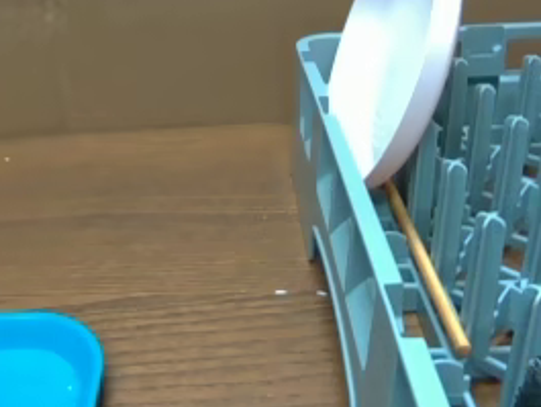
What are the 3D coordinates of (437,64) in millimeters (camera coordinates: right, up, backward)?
(87, 74, -355)

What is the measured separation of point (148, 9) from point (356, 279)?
1.206 feet

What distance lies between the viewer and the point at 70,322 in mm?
358

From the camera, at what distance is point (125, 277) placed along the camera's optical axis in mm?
428

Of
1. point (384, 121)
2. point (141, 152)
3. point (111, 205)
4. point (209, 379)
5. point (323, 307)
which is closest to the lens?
point (209, 379)

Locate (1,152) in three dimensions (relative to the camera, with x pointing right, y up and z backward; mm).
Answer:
(-251, 47, -590)

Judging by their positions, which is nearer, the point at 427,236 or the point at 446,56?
the point at 446,56

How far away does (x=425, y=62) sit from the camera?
355 mm

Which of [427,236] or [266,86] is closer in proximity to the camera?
[427,236]

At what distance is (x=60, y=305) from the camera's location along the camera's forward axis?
1.315 ft

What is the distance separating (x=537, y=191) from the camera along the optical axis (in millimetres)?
382

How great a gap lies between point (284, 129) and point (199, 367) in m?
0.308

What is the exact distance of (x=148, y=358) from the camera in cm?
36.3

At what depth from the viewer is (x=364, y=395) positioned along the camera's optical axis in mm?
277

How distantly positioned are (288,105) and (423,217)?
244 mm

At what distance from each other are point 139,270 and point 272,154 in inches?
7.38

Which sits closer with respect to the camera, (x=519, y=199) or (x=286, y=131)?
(x=519, y=199)

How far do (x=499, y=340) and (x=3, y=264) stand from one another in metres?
0.309

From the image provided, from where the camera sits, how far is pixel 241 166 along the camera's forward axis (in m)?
0.556

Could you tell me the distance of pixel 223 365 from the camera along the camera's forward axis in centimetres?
35.9

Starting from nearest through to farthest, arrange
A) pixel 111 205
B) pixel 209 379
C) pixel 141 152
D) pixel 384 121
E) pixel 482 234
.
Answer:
pixel 482 234
pixel 209 379
pixel 384 121
pixel 111 205
pixel 141 152

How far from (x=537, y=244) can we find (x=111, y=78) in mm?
389

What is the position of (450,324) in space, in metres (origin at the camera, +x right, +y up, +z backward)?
(0.086, -0.058, -0.341)
